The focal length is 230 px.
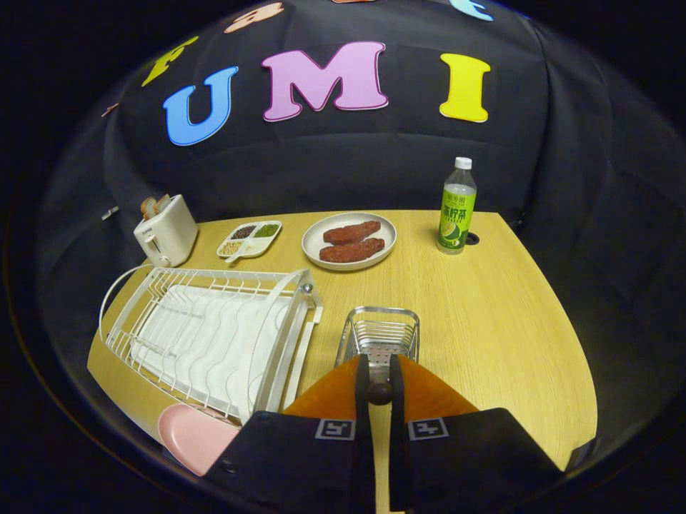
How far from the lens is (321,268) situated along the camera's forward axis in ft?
1.46

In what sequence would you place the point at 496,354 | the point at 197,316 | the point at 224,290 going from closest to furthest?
the point at 496,354
the point at 197,316
the point at 224,290

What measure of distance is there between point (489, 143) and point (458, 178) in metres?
0.41

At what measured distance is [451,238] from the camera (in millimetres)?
402

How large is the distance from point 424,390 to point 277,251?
47.2cm

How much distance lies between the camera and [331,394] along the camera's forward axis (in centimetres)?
9.2

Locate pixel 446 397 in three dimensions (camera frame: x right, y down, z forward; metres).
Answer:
(0.043, 0.073, 0.079)

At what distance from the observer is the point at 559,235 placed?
54.8cm

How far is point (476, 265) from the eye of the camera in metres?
0.39

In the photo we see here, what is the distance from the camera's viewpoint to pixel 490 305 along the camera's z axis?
310mm

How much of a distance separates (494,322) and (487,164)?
1.982 ft

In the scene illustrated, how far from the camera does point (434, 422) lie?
0.06 m

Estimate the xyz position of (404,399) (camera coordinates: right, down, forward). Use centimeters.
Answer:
(2.5, 7.3, 8.4)

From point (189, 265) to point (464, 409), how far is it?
0.66 metres

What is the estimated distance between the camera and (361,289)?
383mm

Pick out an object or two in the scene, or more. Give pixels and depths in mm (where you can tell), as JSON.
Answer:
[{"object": "light wooden table", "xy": [491, 313], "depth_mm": 296}, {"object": "white dish rack", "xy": [218, 335], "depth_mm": 320}, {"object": "drink bottle", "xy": [457, 208], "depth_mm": 362}, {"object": "dark-handled metal spoon", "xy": [379, 388]}, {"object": "wire basket", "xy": [379, 333]}, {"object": "pink plate", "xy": [194, 436]}]

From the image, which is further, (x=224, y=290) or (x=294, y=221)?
(x=294, y=221)

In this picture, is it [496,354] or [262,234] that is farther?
[262,234]
